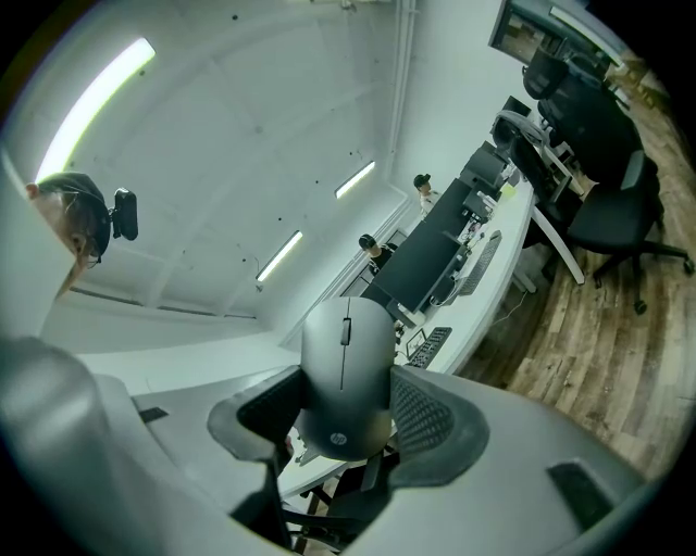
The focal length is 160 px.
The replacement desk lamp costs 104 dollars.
Query: Between the point at 410,137 and the point at 380,341, what's the distance? (in metres)
Result: 4.362
Query: Determine whether the point at 410,137 or the point at 380,341 is closer to the camera.
Result: point at 380,341
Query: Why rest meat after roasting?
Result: Resting lets the juices settle back through the meat, so less runs out when it is cut.
Query: what depth is the grey mouse near 346,364 at
(in metres)
Result: 0.097
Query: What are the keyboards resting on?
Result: A white desk.
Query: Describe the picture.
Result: A fisheye view of an office shows a gripper with a computer mouse in front, a long white desk with monitors and keyboards, black office chairs, a wood-look floor and a few people.
Query: In this photo, does the point at 482,291 lie less than 0.42m from the point the shot was taken from?
Result: no
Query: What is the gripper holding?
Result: It is holding a grey computer mouse with an HP logo.
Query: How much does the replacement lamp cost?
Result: 104 dollars.
